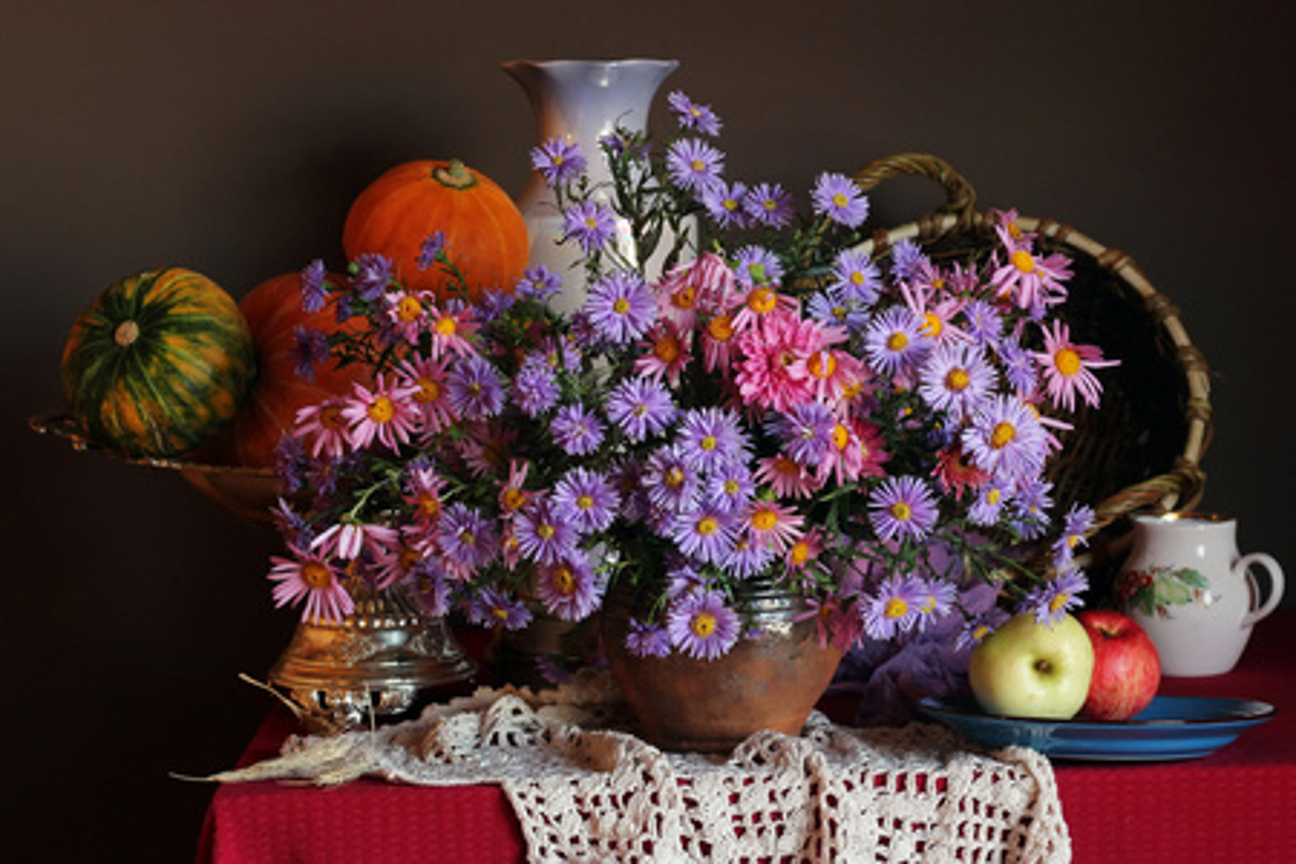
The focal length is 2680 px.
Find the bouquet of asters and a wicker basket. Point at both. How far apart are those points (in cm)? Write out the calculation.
Bouquet of asters: at (698, 416), depth ≈ 150.4 cm
Wicker basket: at (1127, 332), depth ≈ 212.5 cm
Difference in the image plane ≈ 35.9 cm
Depth difference = 212.5 - 150.4 = 62.1 cm
Distance = √(difference in the image plane² + depth difference²) = √(35.9² + 62.1²) = 71.7 cm
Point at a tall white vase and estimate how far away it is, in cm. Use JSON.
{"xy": [580, 122], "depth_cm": 197.0}
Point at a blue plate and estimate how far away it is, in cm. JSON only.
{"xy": [1113, 738], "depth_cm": 158.0}
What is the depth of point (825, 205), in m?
1.566
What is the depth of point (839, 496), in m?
1.544
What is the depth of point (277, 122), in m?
2.256
